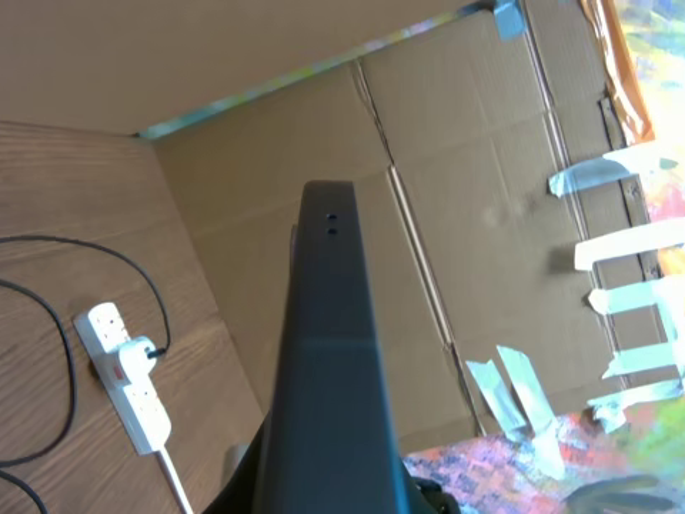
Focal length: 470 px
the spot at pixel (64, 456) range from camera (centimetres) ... 49.5
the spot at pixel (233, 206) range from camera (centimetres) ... 93.7
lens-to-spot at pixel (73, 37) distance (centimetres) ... 43.9
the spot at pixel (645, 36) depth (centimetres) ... 82.6
